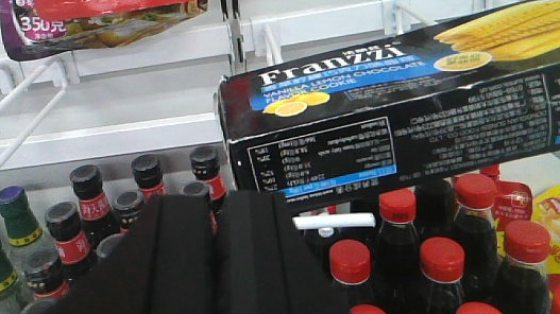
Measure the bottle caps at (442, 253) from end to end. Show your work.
True span ≈ 3.3 cm
Edge pixels: (442, 237), (442, 282)
Span in the image = 282 − 237 = 45 px
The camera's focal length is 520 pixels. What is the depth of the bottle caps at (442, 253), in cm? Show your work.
Depth = focal length × true span ÷ span in the image = 520 × 3.3 ÷ 45 = 38.1 cm
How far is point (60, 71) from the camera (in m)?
0.507
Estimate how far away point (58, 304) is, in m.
0.075
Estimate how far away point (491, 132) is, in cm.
20.0
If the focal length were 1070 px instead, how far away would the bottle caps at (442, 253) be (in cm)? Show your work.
Depth = focal length × true span ÷ span in the image = 1070 × 3.3 ÷ 45 = 78.5 cm
